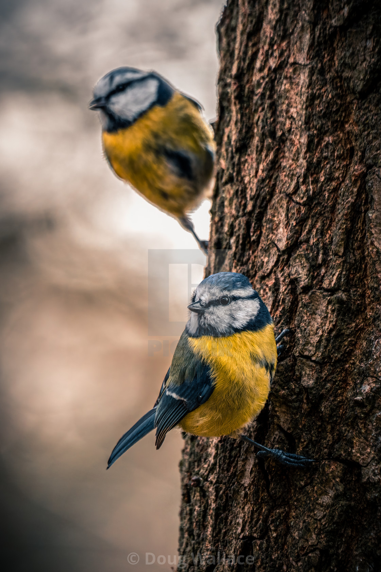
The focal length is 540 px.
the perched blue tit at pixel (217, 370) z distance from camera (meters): 0.240
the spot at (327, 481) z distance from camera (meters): 0.234
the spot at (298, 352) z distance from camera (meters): 0.252
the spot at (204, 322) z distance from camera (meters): 0.251
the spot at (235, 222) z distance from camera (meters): 0.296
